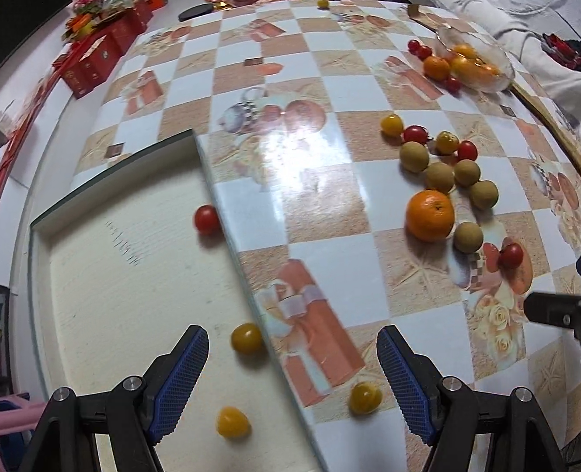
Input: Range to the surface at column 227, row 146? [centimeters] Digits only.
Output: 24.5
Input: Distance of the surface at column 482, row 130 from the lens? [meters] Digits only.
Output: 0.238
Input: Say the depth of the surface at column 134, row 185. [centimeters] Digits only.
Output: 22.9
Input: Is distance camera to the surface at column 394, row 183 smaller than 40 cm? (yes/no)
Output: yes
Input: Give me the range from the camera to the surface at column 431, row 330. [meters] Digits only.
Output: 0.170
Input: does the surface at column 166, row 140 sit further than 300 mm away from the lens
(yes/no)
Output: no
